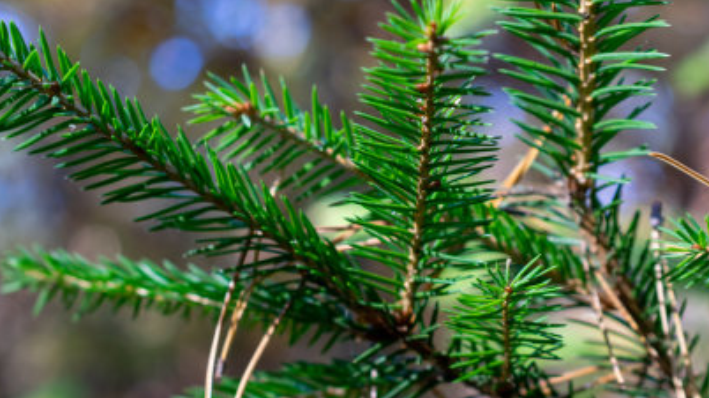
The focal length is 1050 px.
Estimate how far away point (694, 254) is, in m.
0.21
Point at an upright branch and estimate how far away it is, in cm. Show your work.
Location: (422, 169)
Edges: (408, 324), (432, 22)
Size in pixels = √((432 − 408)² + (324 − 22)²) = 303 px
Actual size ≈ 5.9 cm
Distance = focal length × actual size / size in pixels = 1050 × 5.9 / 303 = 20.4 cm
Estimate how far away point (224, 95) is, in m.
0.21
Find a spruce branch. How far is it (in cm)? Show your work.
Location: (279, 136)
Edges: (201, 94), (362, 180)
Size in pixels = √((362 − 201)² + (180 − 94)²) = 183 px
Actual size ≈ 3.9 cm
Distance = focal length × actual size / size in pixels = 1050 × 3.9 / 183 = 22.4 cm
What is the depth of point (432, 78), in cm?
19.3
